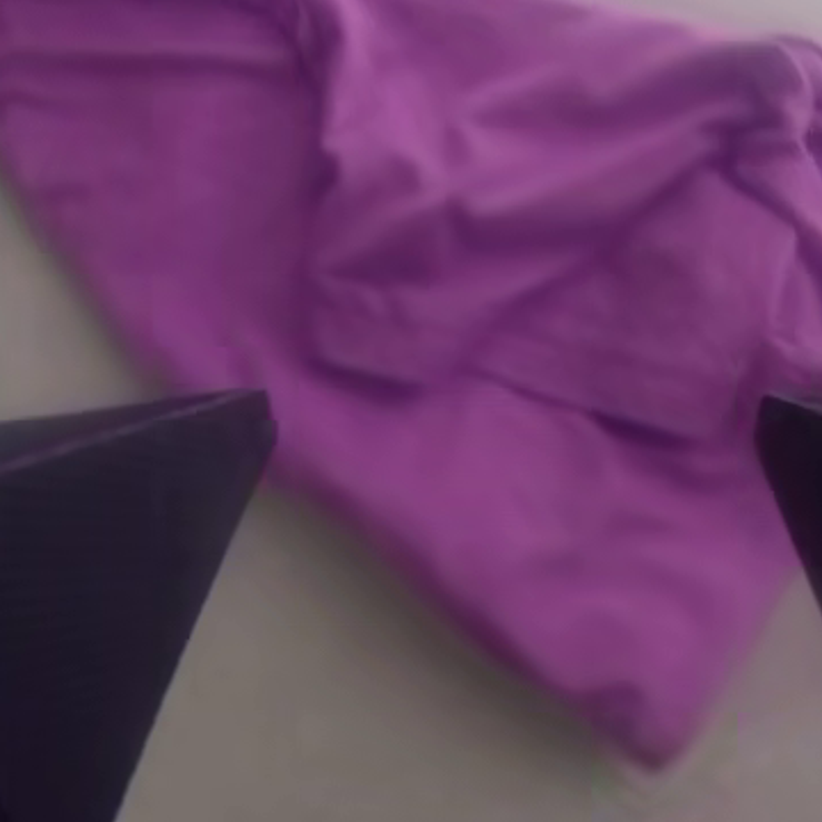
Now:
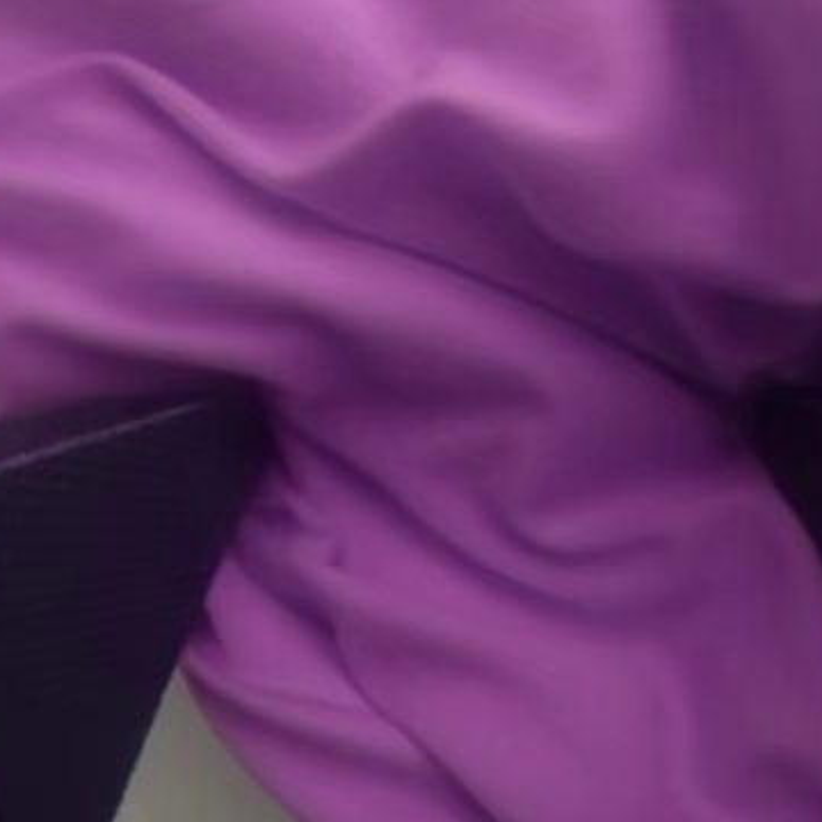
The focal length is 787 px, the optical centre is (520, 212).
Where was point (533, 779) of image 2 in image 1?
[762, 598]
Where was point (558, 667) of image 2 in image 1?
[776, 550]
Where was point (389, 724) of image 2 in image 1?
[707, 574]
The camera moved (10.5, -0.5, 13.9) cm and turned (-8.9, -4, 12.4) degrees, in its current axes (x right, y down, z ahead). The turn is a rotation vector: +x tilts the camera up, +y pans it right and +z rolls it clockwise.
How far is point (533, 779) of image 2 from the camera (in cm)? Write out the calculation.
Same point in image 1: (762, 598)
Lens distortion: too large to triangulate
Estimated depth ≈ 7.7 cm
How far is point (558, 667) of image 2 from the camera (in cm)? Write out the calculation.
Same point in image 1: (776, 550)
Lens distortion: too large to triangulate
Estimated depth ≈ 8.2 cm
